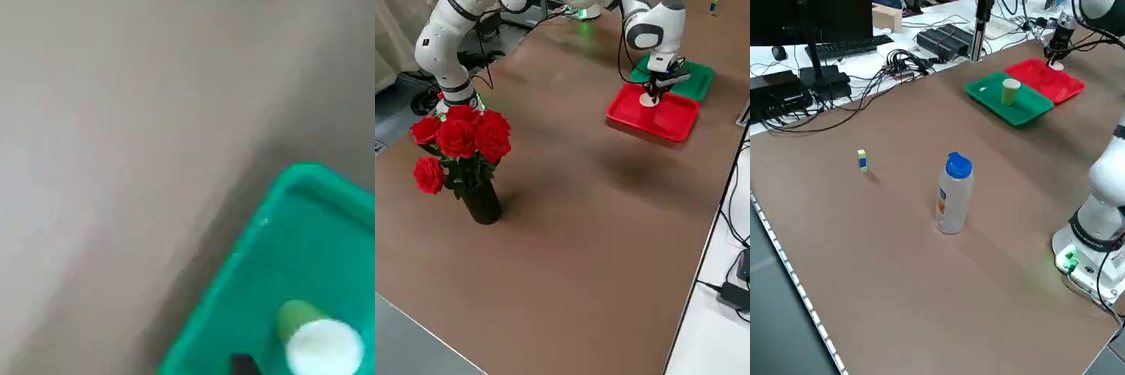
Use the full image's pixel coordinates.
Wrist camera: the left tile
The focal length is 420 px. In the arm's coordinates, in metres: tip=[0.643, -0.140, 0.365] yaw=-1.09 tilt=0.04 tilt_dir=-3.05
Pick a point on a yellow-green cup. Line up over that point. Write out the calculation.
Yellow-green cup: at (314, 345)
Spot straight below the gripper: (133, 221)
Gap right in the image: about 0.173 m
Gap up in the image: about -0.104 m
Image right, in the arm's axes = (cos(yaw), sin(yaw)) = (cos(-1.09), sin(-1.09)) = (0.462, -0.887)
Image up, in the arm's axes = (-sin(yaw), cos(yaw)) = (0.887, 0.462)
Move = gap right * image right + gap up * image up = 0.173 * (0.462, -0.887) + (-0.104) * (0.887, 0.462) = (-0.012, -0.201) m
New position = tip + move = (0.643, -0.140) + (-0.012, -0.201) = (0.631, -0.341) m
Distance to move = sqrt((-0.012)^2 + (-0.201)^2) = 0.201 m
Lined up before the move (within 0.02 m)? 0.201 >= 0.02, so no
